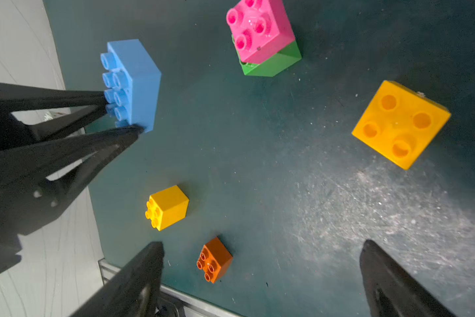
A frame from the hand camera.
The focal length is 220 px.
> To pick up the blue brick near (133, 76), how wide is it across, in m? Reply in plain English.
My estimate is 0.035 metres.
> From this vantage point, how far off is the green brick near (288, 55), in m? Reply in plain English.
Depth: 0.162 metres.
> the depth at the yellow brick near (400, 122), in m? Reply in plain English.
About 0.111 metres from the camera.
